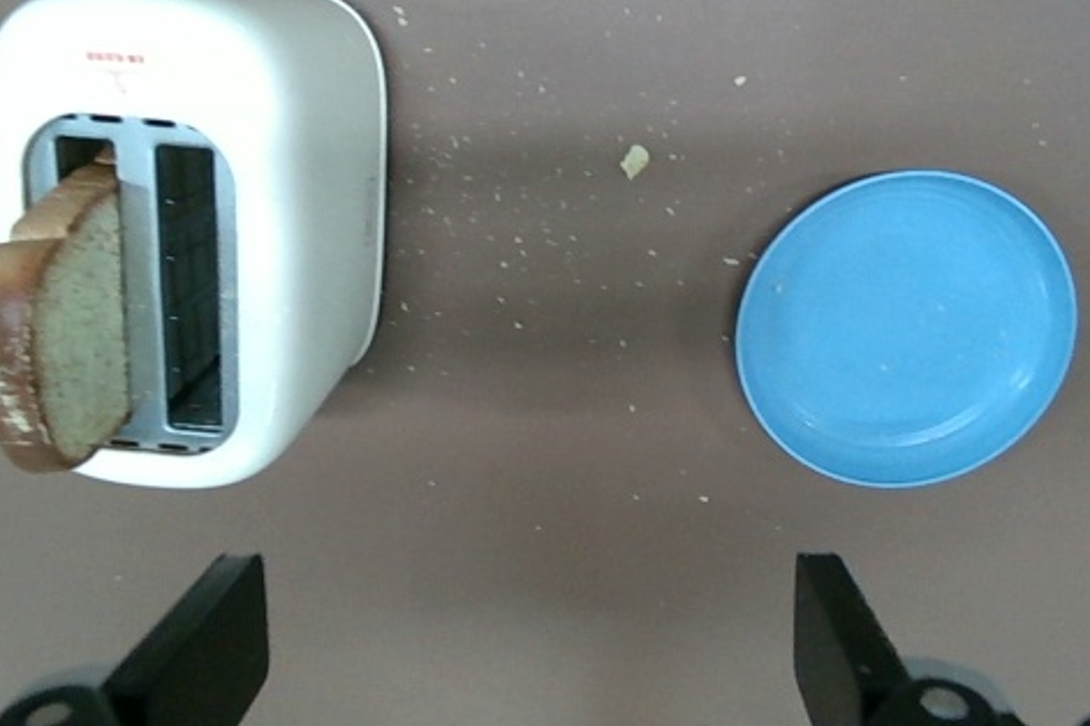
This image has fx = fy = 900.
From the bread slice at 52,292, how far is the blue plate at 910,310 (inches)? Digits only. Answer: 17.5
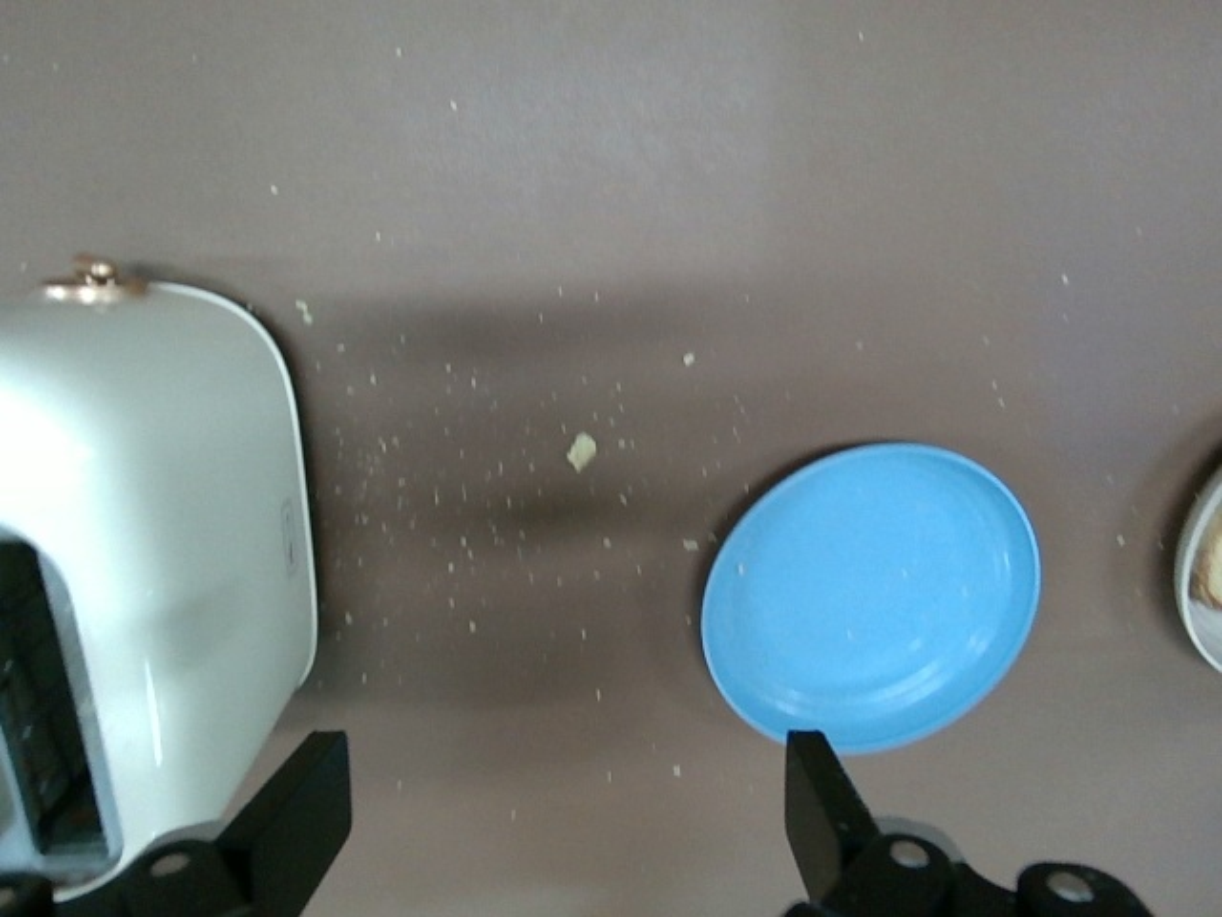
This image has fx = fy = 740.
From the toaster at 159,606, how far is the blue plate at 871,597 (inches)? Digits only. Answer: 14.3
